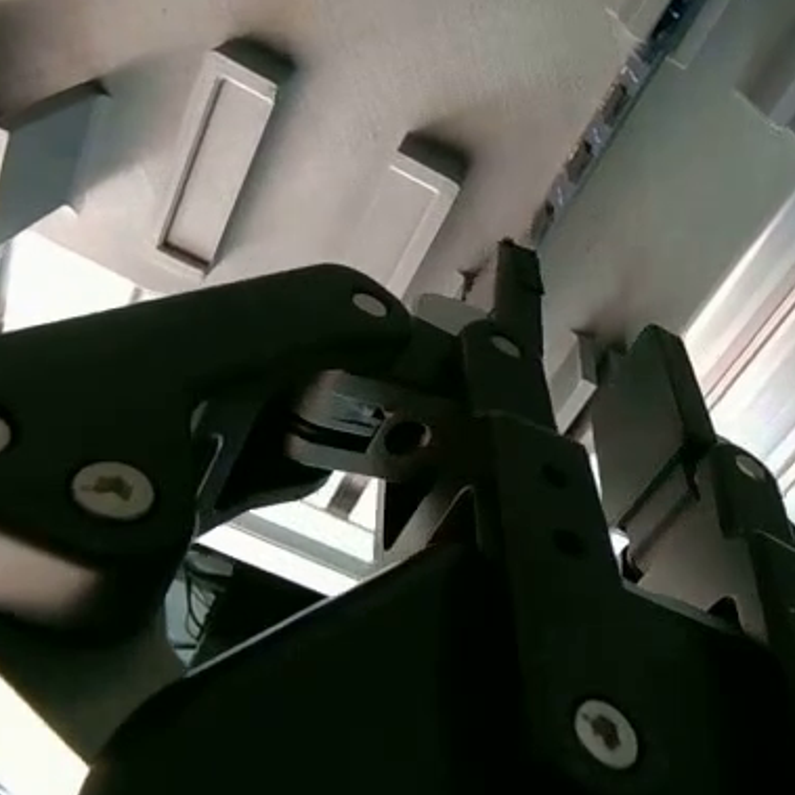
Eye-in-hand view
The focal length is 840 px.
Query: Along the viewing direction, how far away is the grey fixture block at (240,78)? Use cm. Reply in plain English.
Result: The distance from the camera to the grey fixture block at (240,78) is 18.8 centimetres.
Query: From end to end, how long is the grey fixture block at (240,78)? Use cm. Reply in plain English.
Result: Taking its longest dimension, the grey fixture block at (240,78) measures about 5.8 centimetres.
